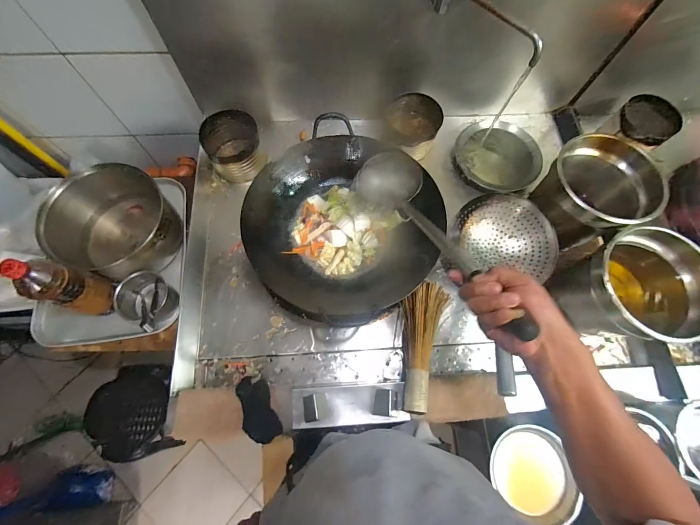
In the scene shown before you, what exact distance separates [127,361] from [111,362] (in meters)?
0.374

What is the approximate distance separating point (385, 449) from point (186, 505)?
137.9 centimetres

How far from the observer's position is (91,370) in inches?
55.70

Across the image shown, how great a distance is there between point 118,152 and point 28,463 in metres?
1.135

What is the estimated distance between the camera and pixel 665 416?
702 mm

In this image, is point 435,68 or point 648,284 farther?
point 435,68

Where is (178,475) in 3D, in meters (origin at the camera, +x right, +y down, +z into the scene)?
(-0.698, 0.868, 1.275)

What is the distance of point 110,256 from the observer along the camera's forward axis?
825 mm

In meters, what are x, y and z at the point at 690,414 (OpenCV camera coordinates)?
(0.662, 0.296, 0.607)

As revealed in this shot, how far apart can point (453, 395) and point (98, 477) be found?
53.91 inches

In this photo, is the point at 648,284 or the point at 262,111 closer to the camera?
the point at 648,284

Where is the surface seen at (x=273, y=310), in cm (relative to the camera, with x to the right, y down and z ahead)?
(-19.1, 11.9, 78.1)

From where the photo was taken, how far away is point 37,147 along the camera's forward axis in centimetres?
106.5

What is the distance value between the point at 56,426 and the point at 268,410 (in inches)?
49.90

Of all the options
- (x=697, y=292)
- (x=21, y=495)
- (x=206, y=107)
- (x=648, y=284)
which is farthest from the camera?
(x=21, y=495)

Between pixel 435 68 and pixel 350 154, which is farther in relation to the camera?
pixel 435 68

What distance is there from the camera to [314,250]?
0.739 metres

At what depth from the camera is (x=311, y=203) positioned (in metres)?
0.784

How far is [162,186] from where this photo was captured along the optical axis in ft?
2.846

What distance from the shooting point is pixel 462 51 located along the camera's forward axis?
0.929 m

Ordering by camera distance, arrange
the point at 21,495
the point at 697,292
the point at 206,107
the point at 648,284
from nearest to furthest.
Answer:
the point at 697,292
the point at 648,284
the point at 206,107
the point at 21,495

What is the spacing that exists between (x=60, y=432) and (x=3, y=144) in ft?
3.756

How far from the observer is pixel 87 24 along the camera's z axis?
1.126 meters
